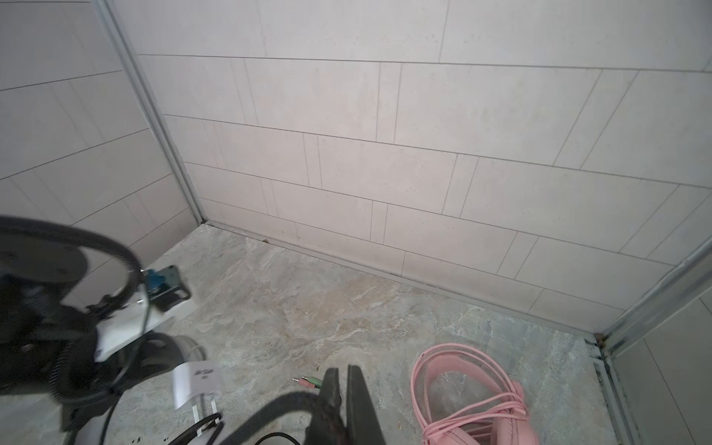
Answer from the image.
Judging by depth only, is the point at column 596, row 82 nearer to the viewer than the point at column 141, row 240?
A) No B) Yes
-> B
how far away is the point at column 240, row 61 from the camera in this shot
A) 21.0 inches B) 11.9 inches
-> A
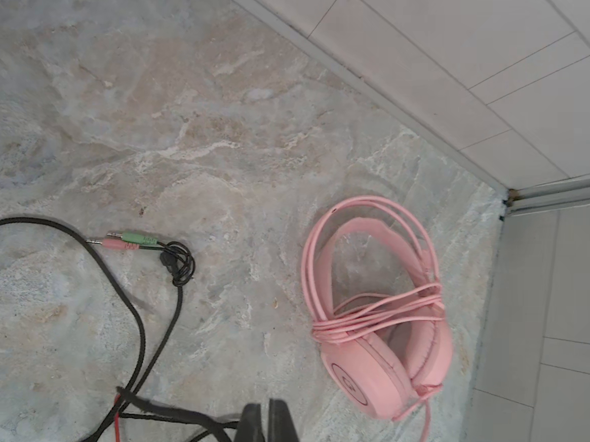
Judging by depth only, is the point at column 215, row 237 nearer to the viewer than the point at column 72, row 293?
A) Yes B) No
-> B
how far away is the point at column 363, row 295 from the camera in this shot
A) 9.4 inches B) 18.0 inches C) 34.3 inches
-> B
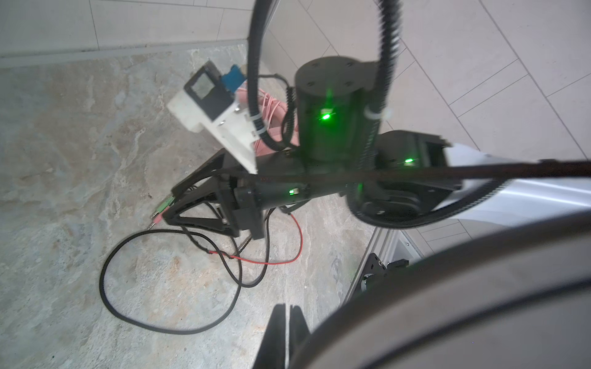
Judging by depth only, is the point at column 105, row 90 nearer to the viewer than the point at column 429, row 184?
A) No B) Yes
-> A
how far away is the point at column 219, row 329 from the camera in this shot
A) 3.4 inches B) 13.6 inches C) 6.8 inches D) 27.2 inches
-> B
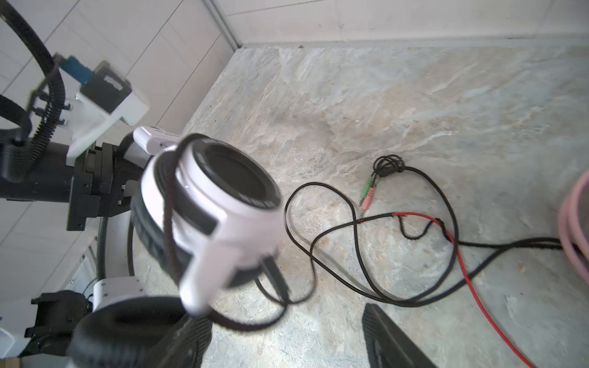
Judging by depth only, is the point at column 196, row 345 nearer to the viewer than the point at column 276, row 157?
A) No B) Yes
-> B
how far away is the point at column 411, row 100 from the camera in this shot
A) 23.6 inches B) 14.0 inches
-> B
